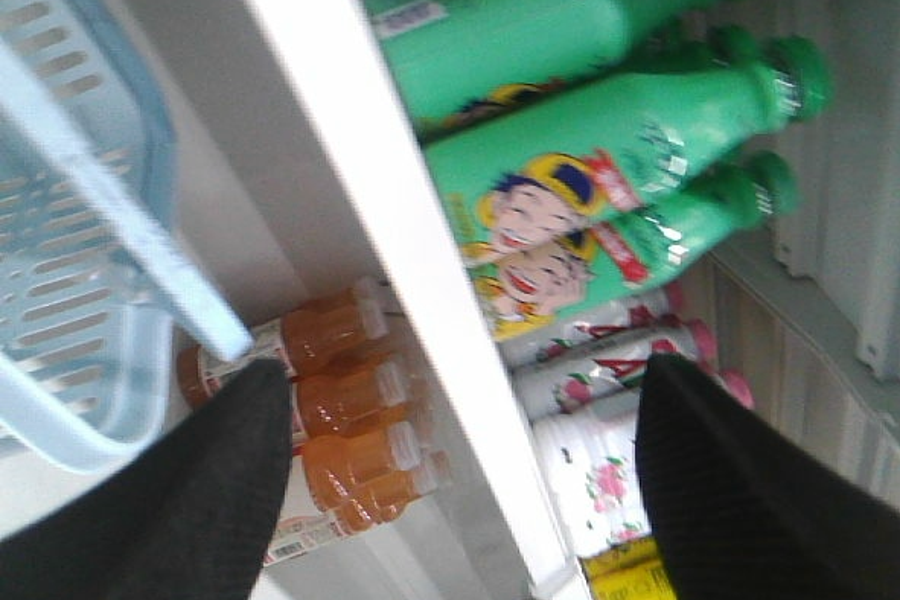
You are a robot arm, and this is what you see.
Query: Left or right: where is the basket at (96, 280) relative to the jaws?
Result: Going by the photo, left.
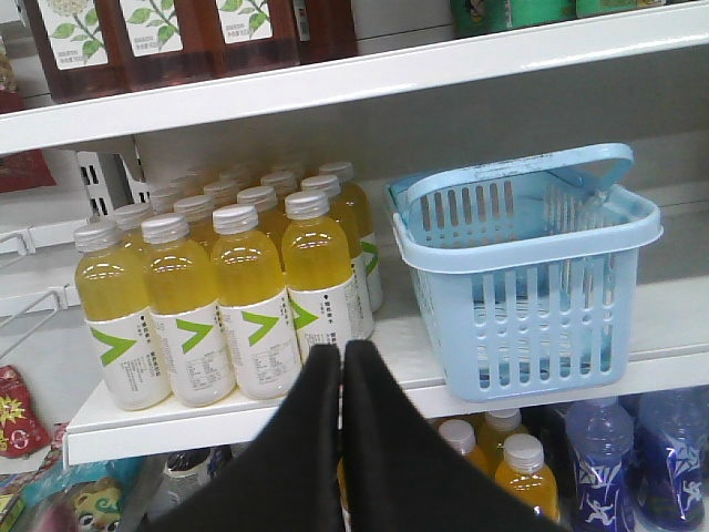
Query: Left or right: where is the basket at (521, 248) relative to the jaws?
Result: Going by the photo, right.
